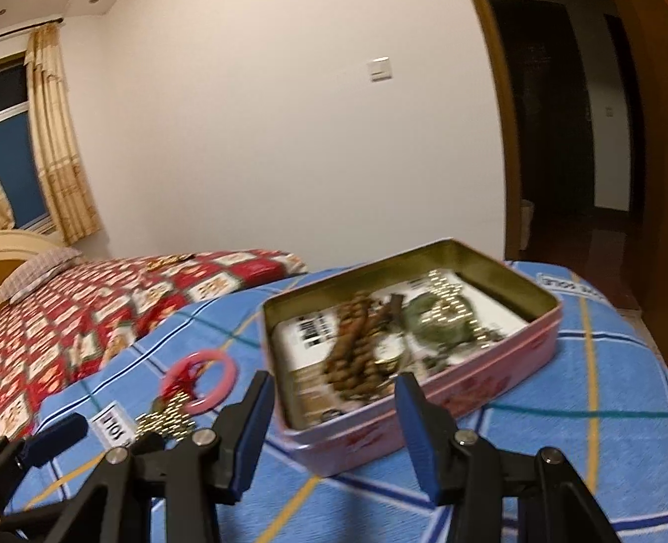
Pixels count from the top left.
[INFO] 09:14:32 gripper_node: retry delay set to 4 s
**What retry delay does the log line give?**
4 s

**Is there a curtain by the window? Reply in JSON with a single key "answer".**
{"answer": "yes"}

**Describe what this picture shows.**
A robot's gripper fingers reach over a blue striped cloth holding an open pink tin of beads and trinkets and a pink ring, with a red patterned bed, a curtained window and a doorway behind.

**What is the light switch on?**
The light switch is on the white wall.

**Which is farther out, point (x=164, y=297) or the pink tin at (x=488, y=380)? Return JSON.**
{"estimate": "point (x=164, y=297)"}

